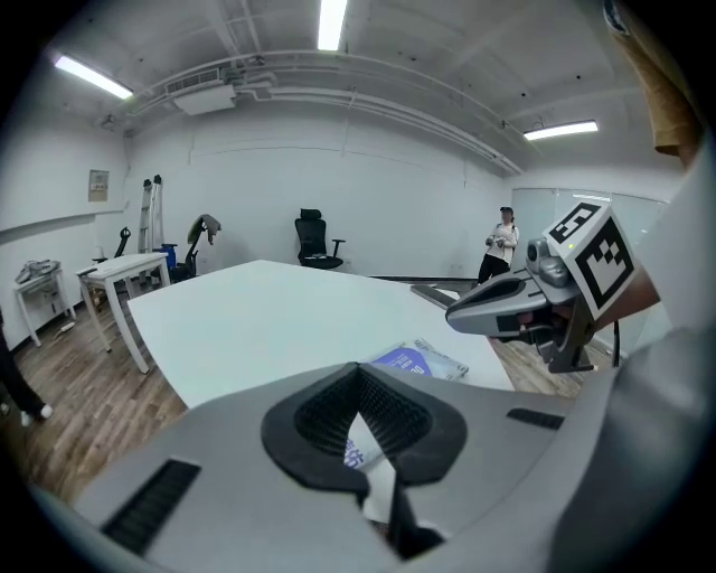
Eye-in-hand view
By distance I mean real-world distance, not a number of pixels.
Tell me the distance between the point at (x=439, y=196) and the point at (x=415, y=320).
3.36 meters.
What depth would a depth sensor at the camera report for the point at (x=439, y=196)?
2.82 meters.
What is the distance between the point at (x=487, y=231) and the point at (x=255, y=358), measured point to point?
4.66 meters.
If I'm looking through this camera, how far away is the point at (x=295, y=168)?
2.25 meters.
